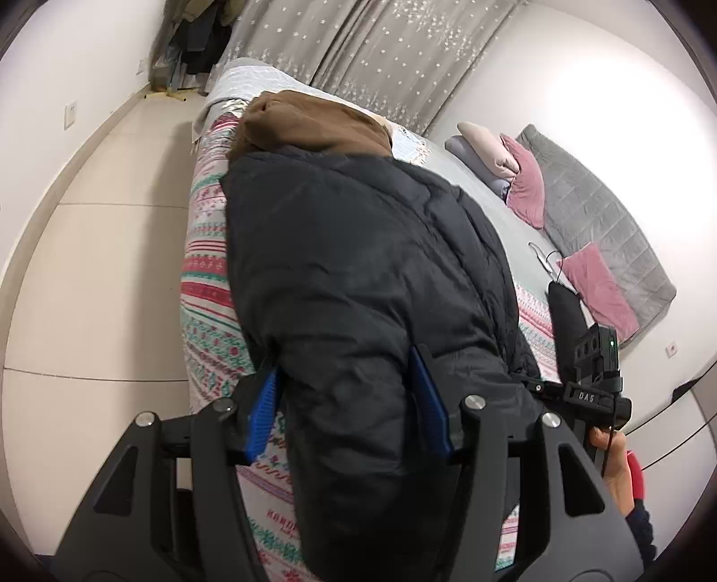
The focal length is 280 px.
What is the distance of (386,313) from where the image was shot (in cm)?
11.7

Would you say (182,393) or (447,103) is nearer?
(182,393)

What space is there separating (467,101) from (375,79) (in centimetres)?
99.7

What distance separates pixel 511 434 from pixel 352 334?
0.224 ft

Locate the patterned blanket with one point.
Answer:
[206, 287]

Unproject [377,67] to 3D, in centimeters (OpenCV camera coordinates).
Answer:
(23.8, -177.2, 175.3)

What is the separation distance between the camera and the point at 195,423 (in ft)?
0.200

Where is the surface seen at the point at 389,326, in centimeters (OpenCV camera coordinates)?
(1.7, 1.8, 11.3)

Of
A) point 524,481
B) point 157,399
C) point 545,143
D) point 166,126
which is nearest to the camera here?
point 524,481

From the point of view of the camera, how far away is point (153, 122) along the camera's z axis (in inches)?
42.57

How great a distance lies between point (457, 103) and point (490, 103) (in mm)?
382

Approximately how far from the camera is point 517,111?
1.724 meters

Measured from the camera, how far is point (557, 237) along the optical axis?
150.7cm

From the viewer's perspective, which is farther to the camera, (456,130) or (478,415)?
(456,130)

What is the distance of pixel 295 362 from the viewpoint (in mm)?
101

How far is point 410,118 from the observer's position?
2268mm

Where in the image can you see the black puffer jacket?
[359, 269]

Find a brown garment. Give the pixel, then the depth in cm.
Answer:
(309, 121), 32.7 cm

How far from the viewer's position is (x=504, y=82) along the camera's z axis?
176.1cm

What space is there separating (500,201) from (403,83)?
4.702 ft
